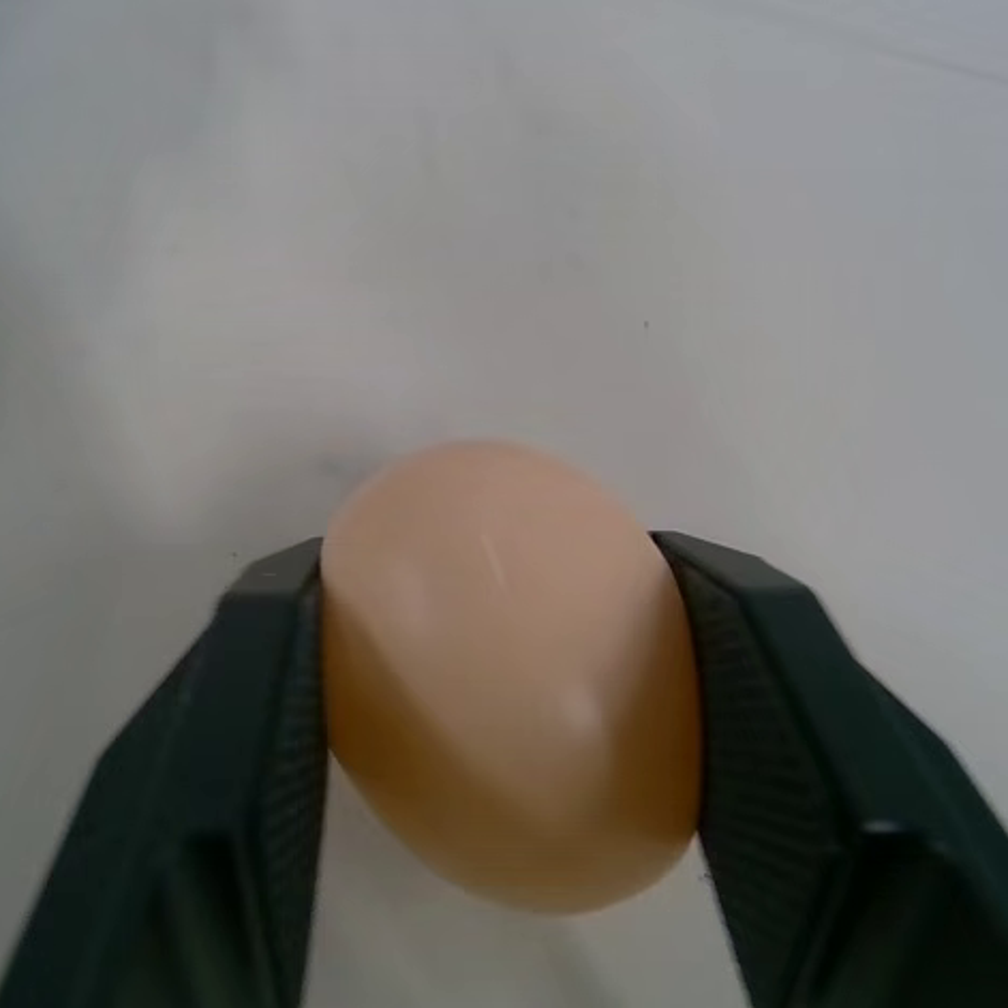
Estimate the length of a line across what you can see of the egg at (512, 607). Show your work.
Physical span ≈ 4.6 cm
Opposite edges: (512, 444), (512, 904)
Apparent span = 904 - 444 = 460 px
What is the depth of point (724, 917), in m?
0.072
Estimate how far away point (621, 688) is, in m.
0.076
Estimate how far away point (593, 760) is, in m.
0.074
